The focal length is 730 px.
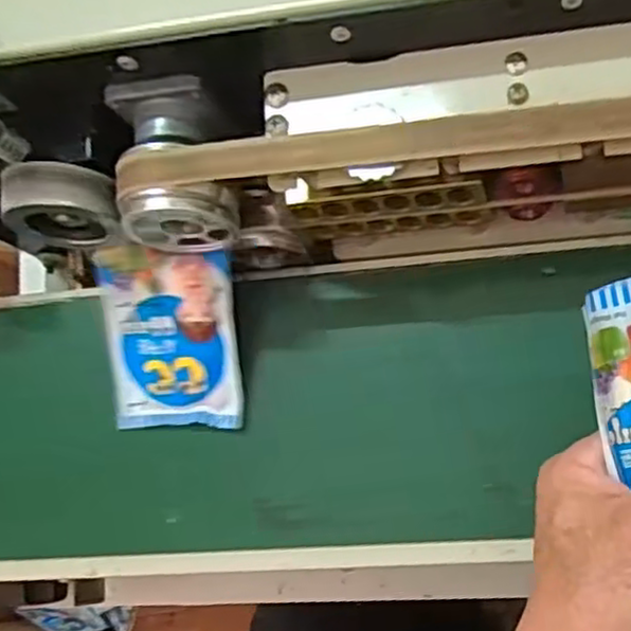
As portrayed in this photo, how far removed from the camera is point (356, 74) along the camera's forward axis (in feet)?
1.08

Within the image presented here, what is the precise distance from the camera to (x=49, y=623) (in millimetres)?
1062

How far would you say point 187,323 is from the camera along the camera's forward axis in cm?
38.5

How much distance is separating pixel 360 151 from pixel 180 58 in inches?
3.43

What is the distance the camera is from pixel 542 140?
0.942 feet

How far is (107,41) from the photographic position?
0.33 meters

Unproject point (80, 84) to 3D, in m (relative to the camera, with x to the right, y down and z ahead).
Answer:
(-0.090, -0.088, 0.360)

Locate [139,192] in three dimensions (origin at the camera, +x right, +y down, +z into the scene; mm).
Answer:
(-68, -45, 348)

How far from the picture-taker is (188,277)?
38.4 cm

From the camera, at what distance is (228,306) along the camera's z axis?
15.03 inches

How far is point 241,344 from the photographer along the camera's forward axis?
1.252 feet

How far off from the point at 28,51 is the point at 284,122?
0.328 feet

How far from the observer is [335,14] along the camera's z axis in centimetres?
30.8

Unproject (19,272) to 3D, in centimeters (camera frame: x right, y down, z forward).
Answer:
(-22.1, -2.1, 66.0)
